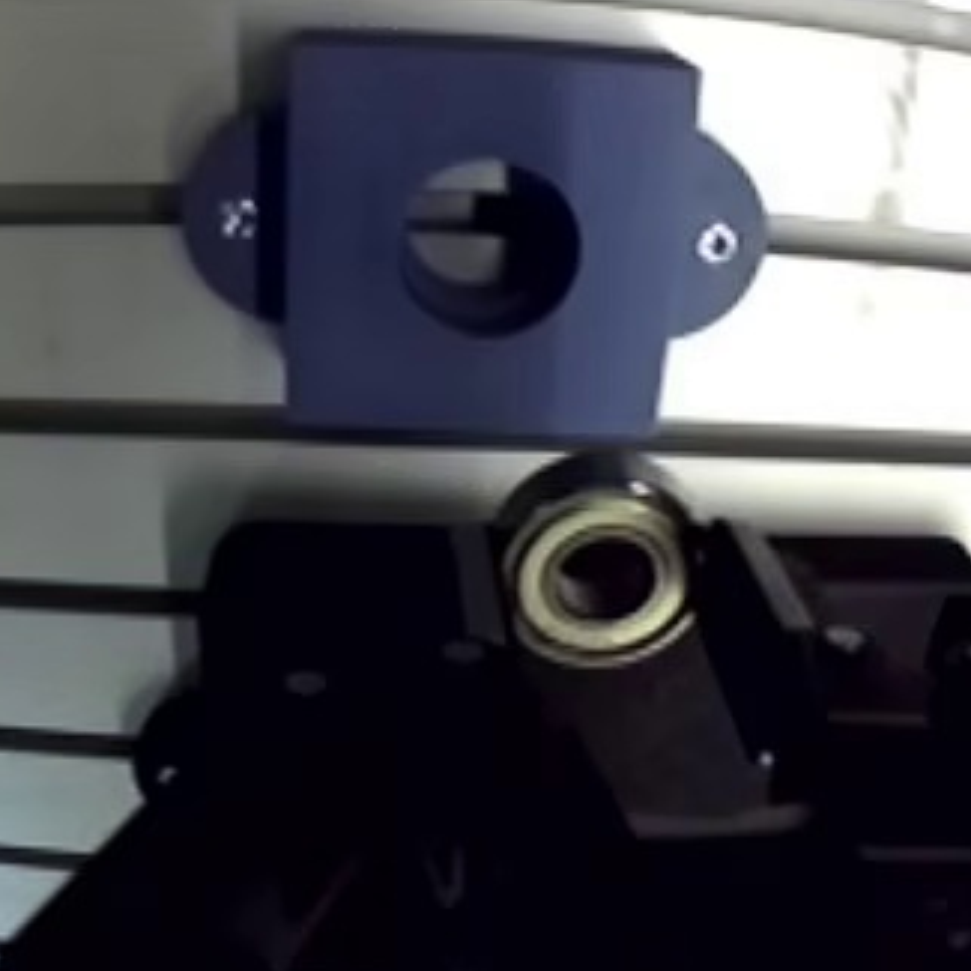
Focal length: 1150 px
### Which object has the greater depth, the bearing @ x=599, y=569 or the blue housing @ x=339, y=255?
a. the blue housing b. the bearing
a. the blue housing

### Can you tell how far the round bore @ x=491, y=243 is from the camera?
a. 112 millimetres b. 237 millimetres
b. 237 millimetres

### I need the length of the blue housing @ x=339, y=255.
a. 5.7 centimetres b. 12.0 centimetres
b. 12.0 centimetres

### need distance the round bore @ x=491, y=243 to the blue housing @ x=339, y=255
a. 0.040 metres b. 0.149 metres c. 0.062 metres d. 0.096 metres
a. 0.040 metres

